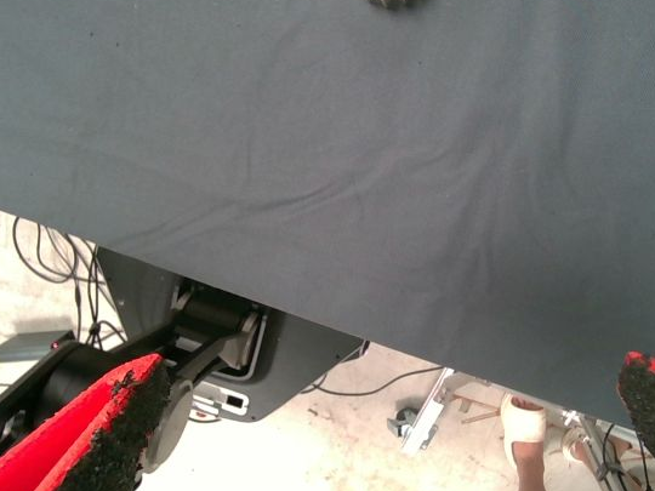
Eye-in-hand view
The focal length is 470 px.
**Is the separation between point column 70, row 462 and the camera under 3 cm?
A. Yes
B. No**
B

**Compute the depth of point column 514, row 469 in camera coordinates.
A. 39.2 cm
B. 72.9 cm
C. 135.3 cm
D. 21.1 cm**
C

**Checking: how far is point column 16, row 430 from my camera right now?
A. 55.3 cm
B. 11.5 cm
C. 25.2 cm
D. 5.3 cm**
A

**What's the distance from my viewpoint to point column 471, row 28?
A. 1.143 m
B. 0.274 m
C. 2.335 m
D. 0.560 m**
B

